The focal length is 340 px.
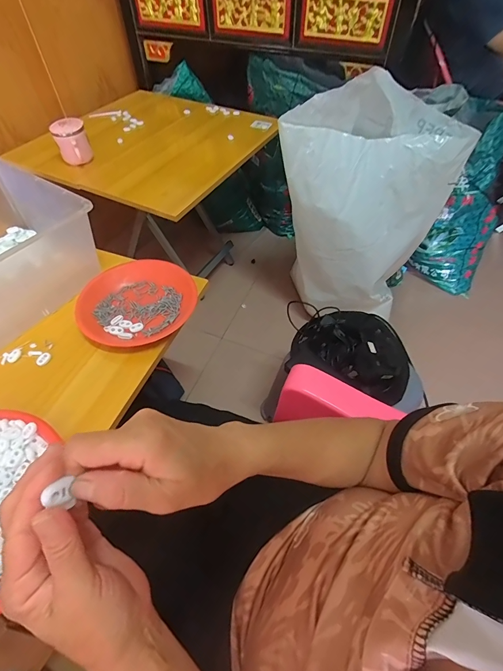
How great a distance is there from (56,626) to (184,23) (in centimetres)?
138.7

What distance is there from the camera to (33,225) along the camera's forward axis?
2.261 feet

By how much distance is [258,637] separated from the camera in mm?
282

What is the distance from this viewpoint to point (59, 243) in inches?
25.94

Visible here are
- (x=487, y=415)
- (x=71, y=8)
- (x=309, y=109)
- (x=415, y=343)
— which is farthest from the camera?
(x=415, y=343)

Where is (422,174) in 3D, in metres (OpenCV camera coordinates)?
(0.396, -0.374, 0.777)

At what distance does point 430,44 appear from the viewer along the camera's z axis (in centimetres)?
100.6

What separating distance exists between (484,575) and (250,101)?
1330 millimetres

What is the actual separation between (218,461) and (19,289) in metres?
0.565

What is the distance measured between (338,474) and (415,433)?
0.306ft

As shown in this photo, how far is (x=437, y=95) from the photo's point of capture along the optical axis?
2.801 ft

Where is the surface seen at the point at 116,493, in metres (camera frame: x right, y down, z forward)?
(-0.082, 0.097, 0.205)

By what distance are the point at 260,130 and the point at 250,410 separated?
2.776 feet

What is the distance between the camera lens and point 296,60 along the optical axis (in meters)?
0.999

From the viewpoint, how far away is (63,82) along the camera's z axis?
0.984 m

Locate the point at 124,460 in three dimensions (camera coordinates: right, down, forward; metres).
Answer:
(-0.082, 0.080, 0.215)

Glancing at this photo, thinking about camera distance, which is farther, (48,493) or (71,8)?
(71,8)

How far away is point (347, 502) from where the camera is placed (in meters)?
0.336

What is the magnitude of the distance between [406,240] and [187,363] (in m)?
0.720

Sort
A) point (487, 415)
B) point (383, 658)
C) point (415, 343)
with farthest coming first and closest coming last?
point (415, 343), point (487, 415), point (383, 658)

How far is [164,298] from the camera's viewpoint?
58.9 centimetres

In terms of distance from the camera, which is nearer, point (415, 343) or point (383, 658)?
point (383, 658)

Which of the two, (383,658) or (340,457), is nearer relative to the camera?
(383,658)
